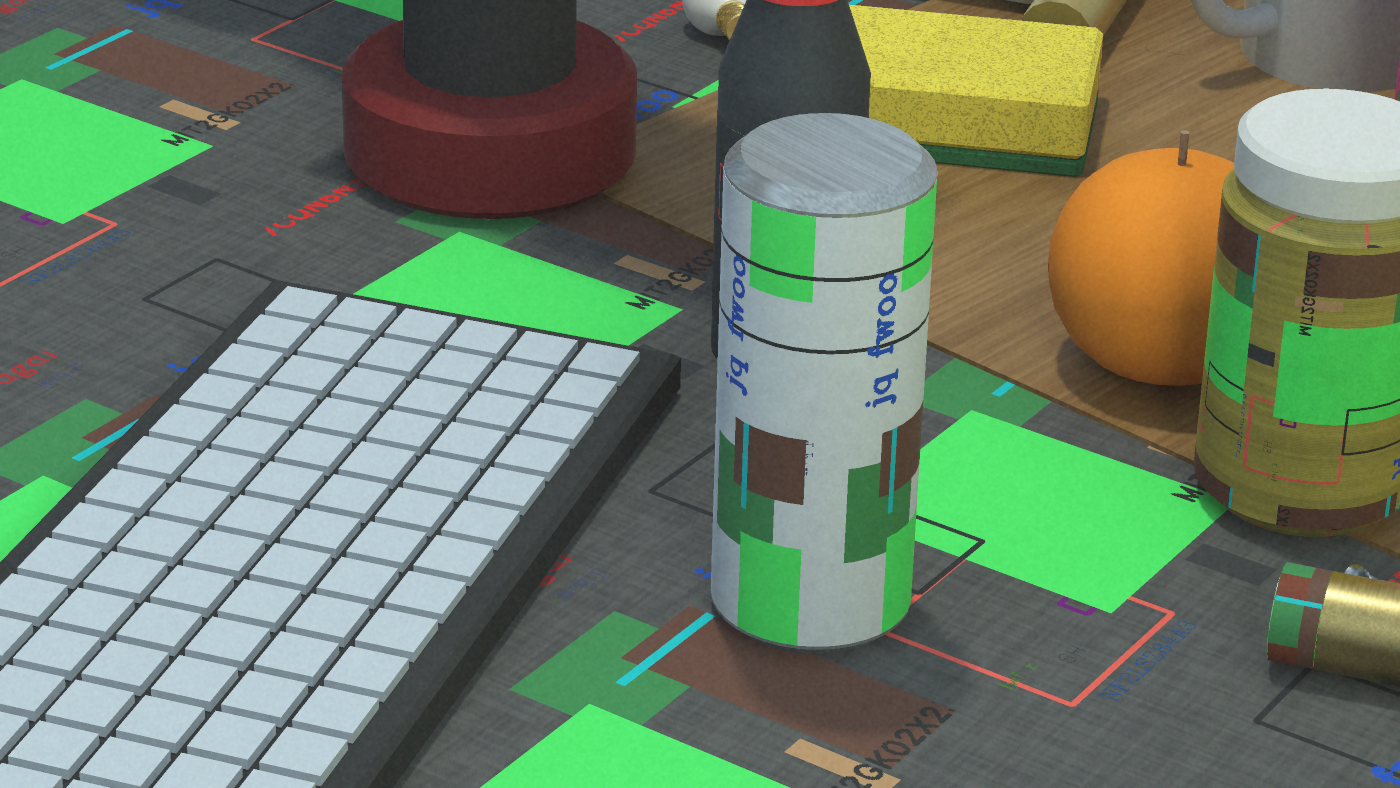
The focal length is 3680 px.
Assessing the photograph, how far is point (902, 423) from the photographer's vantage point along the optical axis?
0.93m

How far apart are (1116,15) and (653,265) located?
242 millimetres

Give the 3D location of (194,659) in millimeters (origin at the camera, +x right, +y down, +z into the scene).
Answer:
(-126, 66, 919)

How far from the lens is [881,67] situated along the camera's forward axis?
1210 millimetres

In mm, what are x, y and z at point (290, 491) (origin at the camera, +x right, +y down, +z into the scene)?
(-110, 26, 991)

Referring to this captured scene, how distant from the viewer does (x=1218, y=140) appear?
123.3cm

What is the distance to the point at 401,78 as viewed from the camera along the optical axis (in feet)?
3.86

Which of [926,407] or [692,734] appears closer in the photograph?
[692,734]

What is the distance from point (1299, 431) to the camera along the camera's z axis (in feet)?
3.25

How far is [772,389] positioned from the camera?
36.19 inches

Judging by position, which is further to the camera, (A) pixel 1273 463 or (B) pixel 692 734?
(A) pixel 1273 463

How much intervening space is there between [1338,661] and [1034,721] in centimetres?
8.1

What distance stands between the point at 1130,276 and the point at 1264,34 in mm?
258

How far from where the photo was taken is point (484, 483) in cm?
99.7

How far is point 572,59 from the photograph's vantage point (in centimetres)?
118.3

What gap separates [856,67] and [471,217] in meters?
0.17

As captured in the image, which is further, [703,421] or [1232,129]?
[1232,129]

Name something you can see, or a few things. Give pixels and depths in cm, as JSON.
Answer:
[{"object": "can", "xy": [820, 379], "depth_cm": 91.4}, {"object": "bulb", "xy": [714, 15], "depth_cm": 128.4}]
